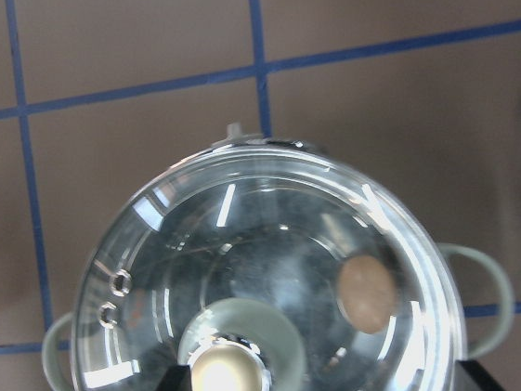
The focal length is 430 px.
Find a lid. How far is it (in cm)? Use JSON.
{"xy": [263, 266], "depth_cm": 33.9}
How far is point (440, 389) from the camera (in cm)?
25.9
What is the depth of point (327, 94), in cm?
37.8
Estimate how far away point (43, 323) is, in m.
0.427
